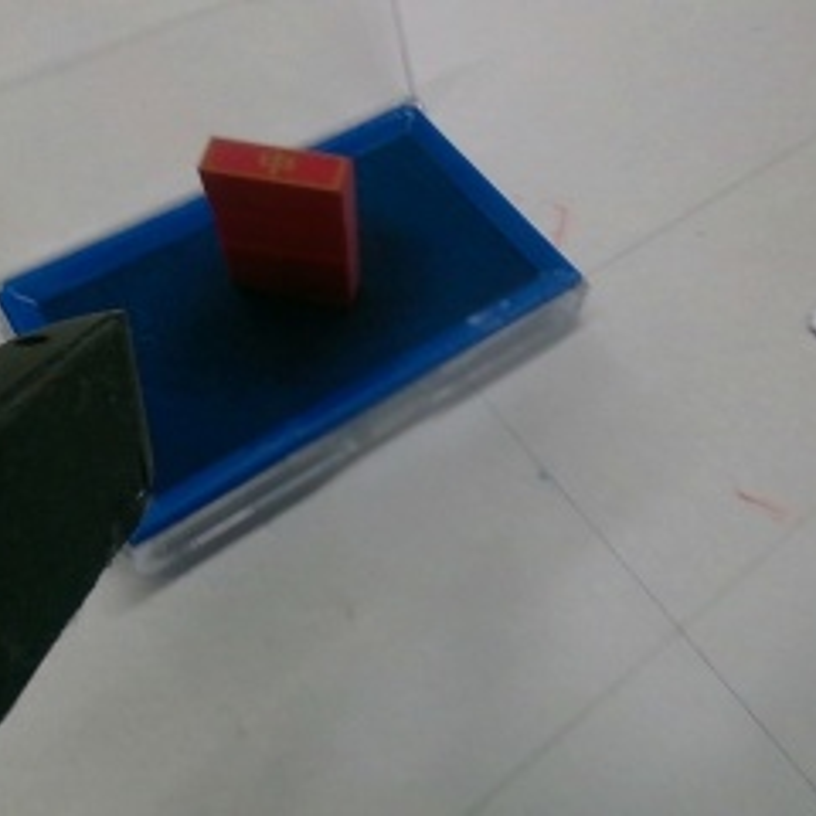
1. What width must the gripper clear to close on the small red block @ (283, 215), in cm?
Around 3.3 centimeters, I'd say.
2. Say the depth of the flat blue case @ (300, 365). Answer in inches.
It's roughly 7.3 inches from the lens.
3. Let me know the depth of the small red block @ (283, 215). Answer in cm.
Close to 16.9 centimeters.
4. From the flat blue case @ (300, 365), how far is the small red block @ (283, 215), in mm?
I get 38 millimeters.
